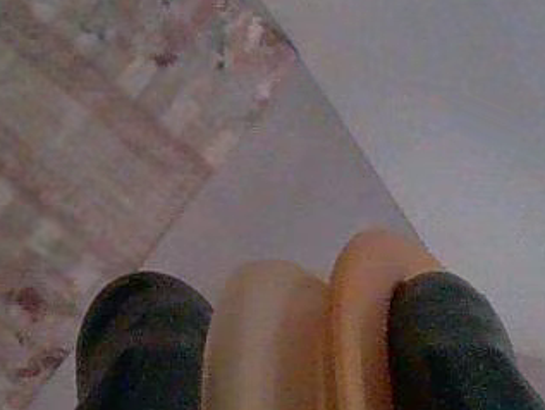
Report the depth value at point [356, 6].
A: 19.2 inches
B: 31.0 inches
Answer:
A
Do you think point [253, 326] or point [76, 255] is closer to the camera?
A: point [253, 326]
B: point [76, 255]
Answer:
A
What's the depth to point [7, 76]?
A: 6.2 inches
B: 49.3 inches
C: 24.6 inches
D: 12.3 inches
Answer:
C
For this image, determine the depth of point [459, 300].
A: 6.9 inches
B: 4.6 inches
C: 2.1 inches
D: 3.1 inches
Answer:
D
